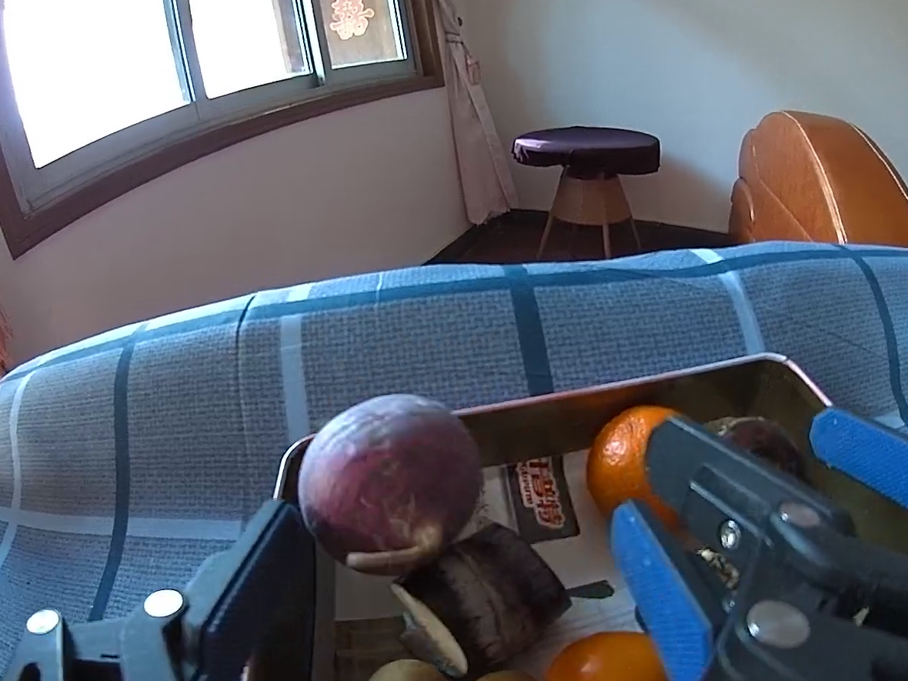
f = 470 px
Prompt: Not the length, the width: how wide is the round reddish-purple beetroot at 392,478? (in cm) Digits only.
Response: 4.8

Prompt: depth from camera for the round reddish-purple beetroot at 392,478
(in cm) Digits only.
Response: 10.7

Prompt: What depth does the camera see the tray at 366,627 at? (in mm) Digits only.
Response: 146

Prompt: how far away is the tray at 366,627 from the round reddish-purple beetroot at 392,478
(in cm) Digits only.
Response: 7.6

